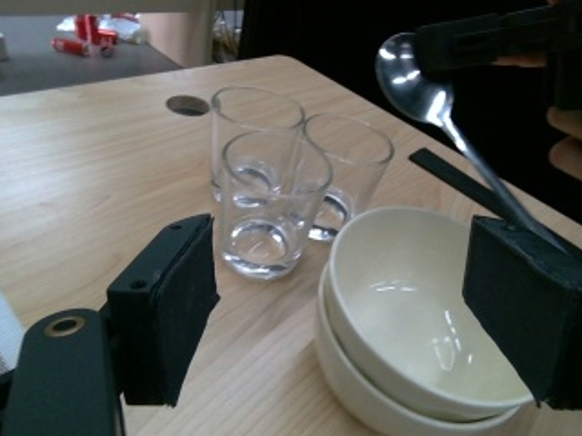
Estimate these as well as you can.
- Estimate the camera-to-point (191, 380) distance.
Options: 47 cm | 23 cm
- 23 cm
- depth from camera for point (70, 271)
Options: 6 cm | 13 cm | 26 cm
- 26 cm
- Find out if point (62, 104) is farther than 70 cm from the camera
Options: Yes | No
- No
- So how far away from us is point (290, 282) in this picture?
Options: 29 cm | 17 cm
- 29 cm
